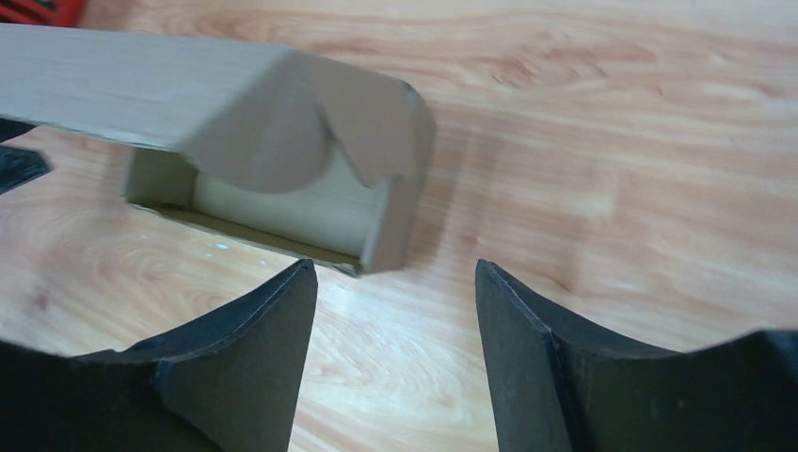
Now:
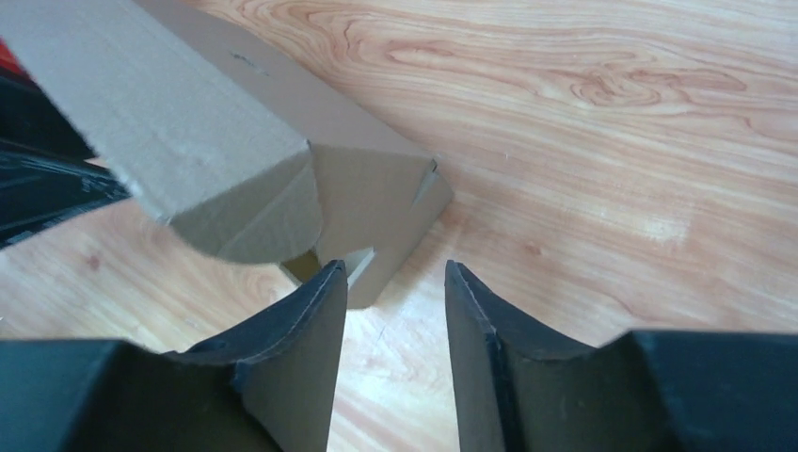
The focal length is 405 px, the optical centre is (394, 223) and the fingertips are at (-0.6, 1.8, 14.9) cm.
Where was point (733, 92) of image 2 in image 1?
[644, 64]
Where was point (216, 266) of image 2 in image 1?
[166, 292]
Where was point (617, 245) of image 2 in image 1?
[550, 226]
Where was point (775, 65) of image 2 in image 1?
[680, 33]
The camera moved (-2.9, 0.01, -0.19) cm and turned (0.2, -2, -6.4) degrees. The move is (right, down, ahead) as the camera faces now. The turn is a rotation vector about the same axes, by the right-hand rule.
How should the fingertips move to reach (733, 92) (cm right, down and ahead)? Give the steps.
In image 1: (644, 64)
Lens distortion: small
Without the rotation = (644, 64) rotated by (-0.2, 2, 6.4) degrees = (680, 92)
Shift in x = 680 - 733 = -53 px
Pixels from centre = 680 - 394 = 286 px
Depth = (focal length × move right - pixels from centre × move ahead) / shift = (405 × (-2.9) - 286 × (-0.19)) / (-53) = (-1174.5 - (-54.34)) / (-53) = -1120.16 / (-53) = 21.1 cm
Right of the camera ≈ 17.9 cm
Down from the camera ≈ -6.9 cm
Offset = (right, down, depth) - fingertips = (17.9, -6.9, 21.1) - (-0.6, 1.8, 14.9) = (18.5, -8.7, 6.2) cm
Between the fingers? no
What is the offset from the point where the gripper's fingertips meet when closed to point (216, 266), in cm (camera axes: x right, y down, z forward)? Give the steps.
In image 1: (166, 292)
Lens distortion: small
Without the rotation = (166, 292) rotated by (-0.2, 2, 6.4) degrees = (178, 268)
Shift in x = 178 - 216 = -38 px
Pixels from centre = 178 - 394 = -216 px
Depth = (focal length × move right - pixels from centre × move ahead) / shift = (405 × (-2.9) - (-216) × (-0.19)) / (-38) = (-1174.5 - 41.04) / (-38) = -1215.54 / (-38) = 32.0 cm
Right of the camera = (x - centre x) × depth / focal length = (216 - 394) × 32.0 / 405 = -14.1 cm
Down from the camera = (y - centre y) × depth / focal length = (266 - 223) × 32.0 / 405 = 3.4 cm
Offset = (right, down, depth) - fingertips = (-14.1, 3.4, 32.0) - (-0.6, 1.8, 14.9) = (-13.5, 1.6, 17.1) cm
Between the fingers? no
